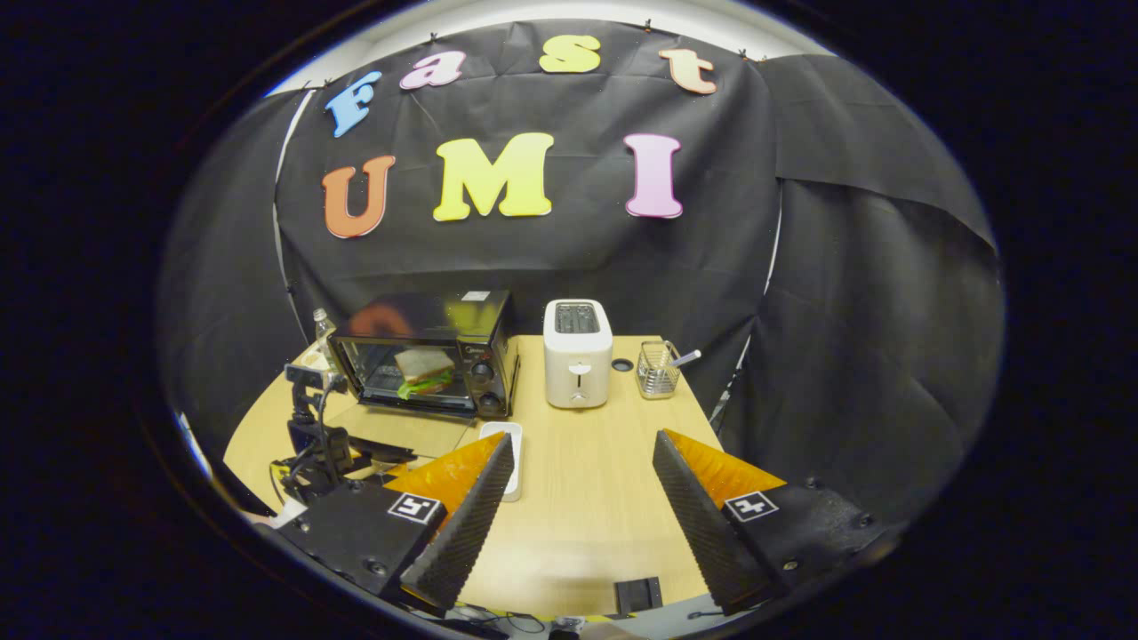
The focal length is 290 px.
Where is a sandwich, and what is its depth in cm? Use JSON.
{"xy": [424, 365], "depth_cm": 54.1}
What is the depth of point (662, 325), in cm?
93.7
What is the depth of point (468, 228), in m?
0.771
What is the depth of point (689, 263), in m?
0.835
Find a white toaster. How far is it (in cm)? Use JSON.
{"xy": [579, 332], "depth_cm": 54.2}
